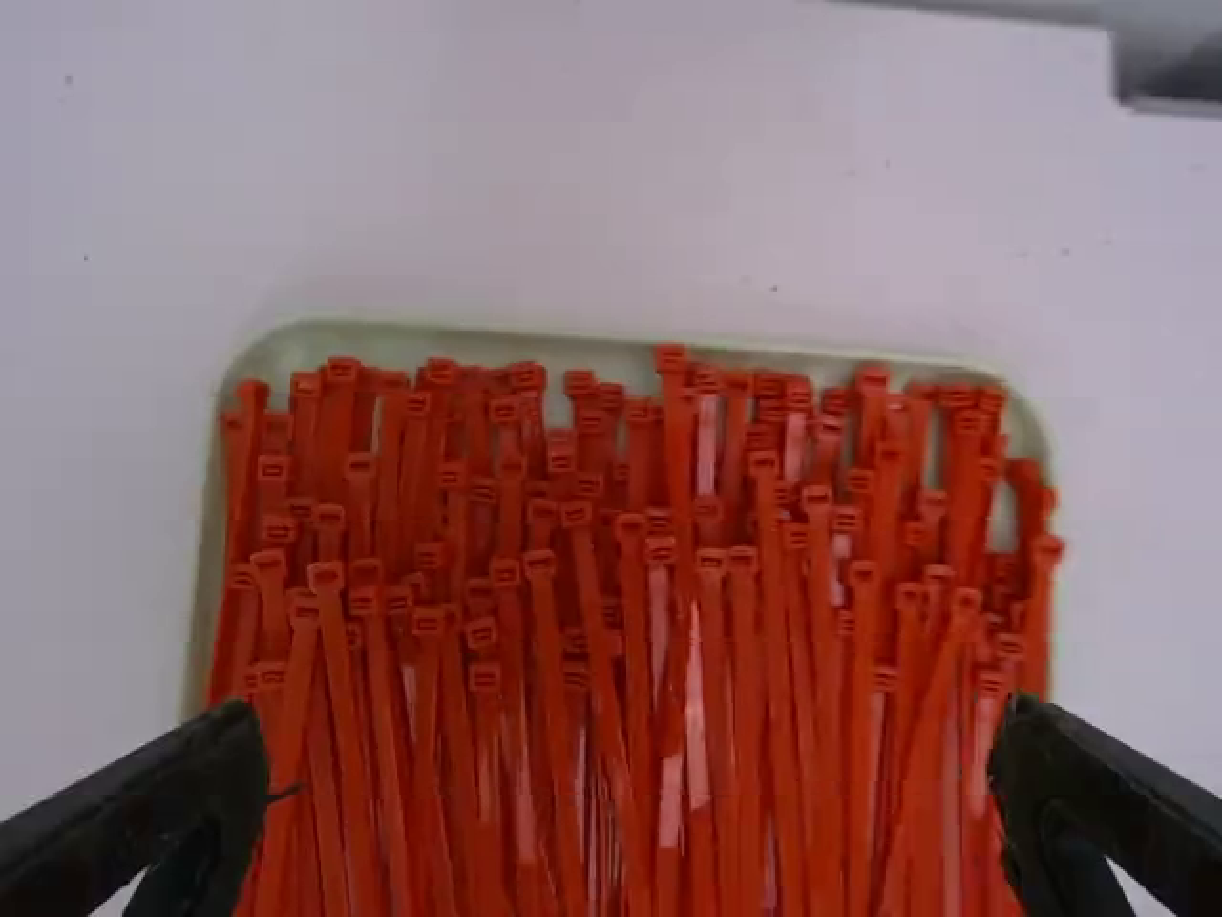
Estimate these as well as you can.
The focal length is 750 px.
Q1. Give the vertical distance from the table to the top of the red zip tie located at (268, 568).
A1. 17 mm.

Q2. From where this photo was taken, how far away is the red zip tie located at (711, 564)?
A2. 221 mm.

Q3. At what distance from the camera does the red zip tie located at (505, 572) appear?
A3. 217 mm.

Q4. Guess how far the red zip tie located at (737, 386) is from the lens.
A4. 234 mm.

